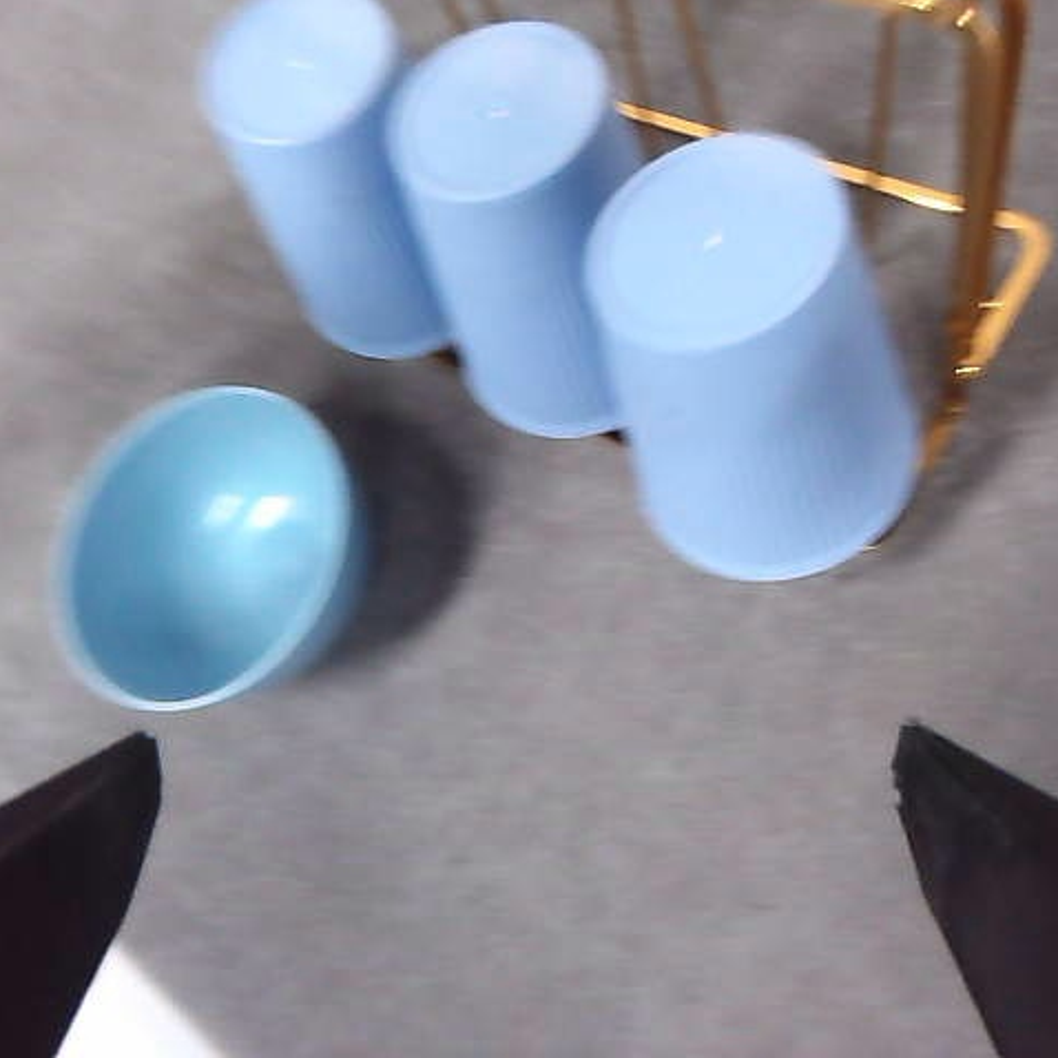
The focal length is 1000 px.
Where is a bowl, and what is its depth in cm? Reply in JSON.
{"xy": [204, 547], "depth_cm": 40.8}
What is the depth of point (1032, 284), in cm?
33.7
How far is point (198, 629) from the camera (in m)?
0.397
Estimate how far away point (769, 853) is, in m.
0.315
